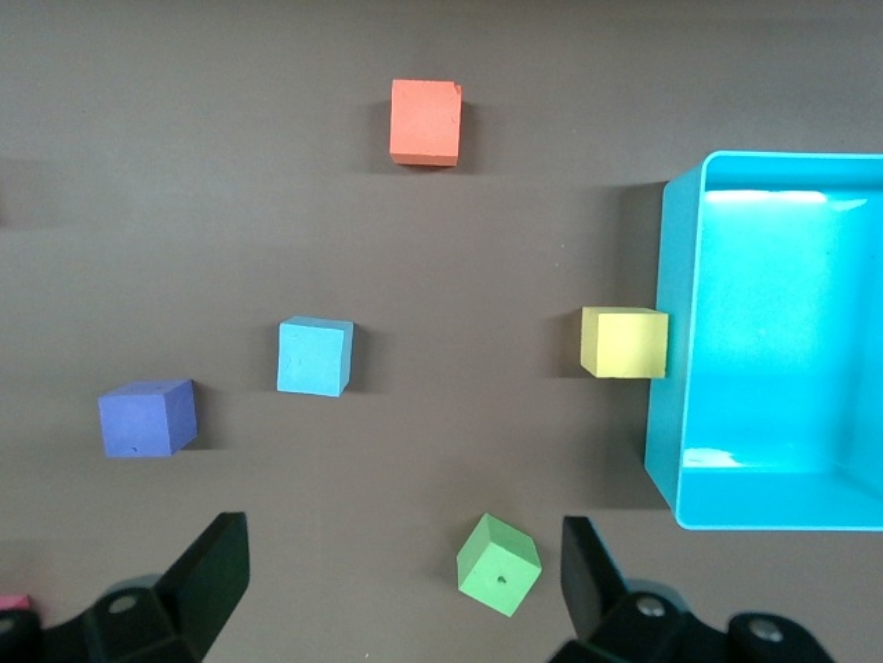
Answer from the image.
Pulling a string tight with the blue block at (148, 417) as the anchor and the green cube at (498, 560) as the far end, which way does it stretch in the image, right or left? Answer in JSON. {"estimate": "right"}
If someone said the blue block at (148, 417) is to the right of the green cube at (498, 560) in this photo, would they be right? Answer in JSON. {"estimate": "no"}
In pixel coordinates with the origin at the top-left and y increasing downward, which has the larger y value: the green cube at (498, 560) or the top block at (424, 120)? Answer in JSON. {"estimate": "the green cube"}
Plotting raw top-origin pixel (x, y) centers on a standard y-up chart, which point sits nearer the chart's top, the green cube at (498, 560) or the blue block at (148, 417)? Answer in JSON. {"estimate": "the green cube"}
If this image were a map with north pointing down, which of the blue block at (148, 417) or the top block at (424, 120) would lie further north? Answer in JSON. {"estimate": "the blue block"}
